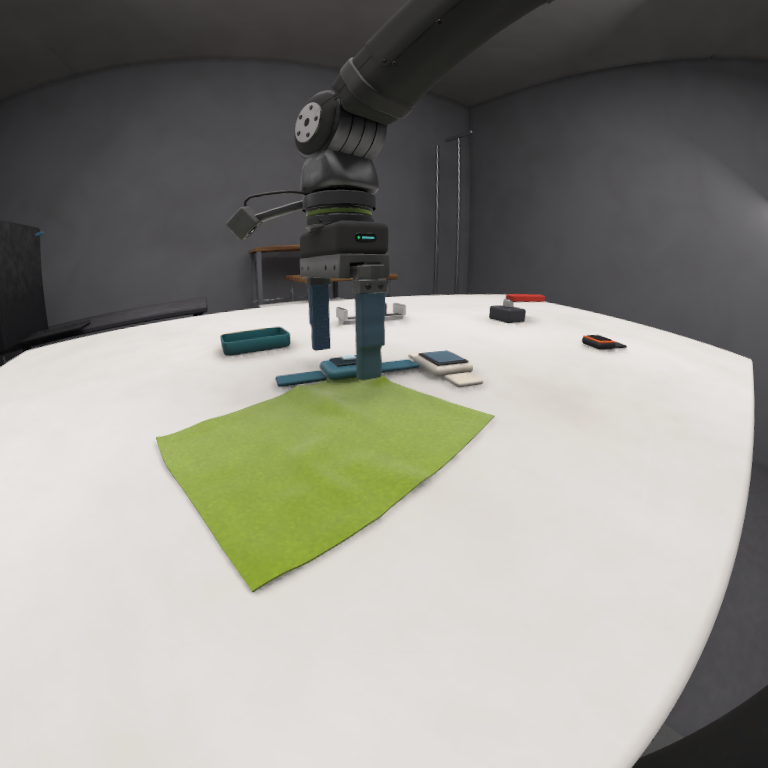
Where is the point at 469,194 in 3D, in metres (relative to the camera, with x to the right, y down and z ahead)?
(0.857, -1.900, 2.983)

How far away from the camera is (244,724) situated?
0.060 metres

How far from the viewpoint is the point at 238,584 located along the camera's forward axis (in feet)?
0.378

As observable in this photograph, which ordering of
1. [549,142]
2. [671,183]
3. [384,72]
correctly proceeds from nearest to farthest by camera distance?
1. [384,72]
2. [671,183]
3. [549,142]

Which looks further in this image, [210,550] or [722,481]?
[722,481]

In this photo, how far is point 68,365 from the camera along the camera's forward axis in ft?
1.324

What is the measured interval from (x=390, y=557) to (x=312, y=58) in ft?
10.176

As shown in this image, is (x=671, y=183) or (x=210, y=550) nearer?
(x=210, y=550)

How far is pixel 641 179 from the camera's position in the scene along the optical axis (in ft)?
5.058

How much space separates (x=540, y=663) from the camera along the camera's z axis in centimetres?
8.1

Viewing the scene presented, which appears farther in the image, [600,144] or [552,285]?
[552,285]

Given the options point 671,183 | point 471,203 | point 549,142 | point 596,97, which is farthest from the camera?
point 471,203

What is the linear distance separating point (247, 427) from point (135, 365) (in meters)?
0.298

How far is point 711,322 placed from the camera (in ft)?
4.551

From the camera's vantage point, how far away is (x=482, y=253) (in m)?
3.043

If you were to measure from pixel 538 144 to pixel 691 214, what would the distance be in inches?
55.34

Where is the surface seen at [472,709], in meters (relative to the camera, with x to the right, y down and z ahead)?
(0.028, 0.101, 0.069)

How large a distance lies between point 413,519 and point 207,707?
125 mm

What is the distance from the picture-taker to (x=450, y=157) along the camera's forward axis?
8.992 ft

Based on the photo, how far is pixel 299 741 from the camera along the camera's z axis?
2.28 inches

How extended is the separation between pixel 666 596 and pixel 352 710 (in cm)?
13.6

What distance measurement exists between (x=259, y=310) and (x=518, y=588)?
2.772ft

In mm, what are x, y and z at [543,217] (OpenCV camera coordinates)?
(1306, -1364, 2353)
